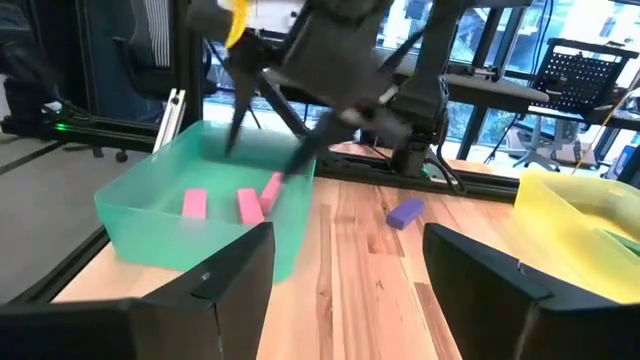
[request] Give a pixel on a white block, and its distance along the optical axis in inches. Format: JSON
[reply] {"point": null, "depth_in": null}
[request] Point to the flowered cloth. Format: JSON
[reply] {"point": null}
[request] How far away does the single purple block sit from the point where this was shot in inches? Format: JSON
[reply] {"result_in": 17.9}
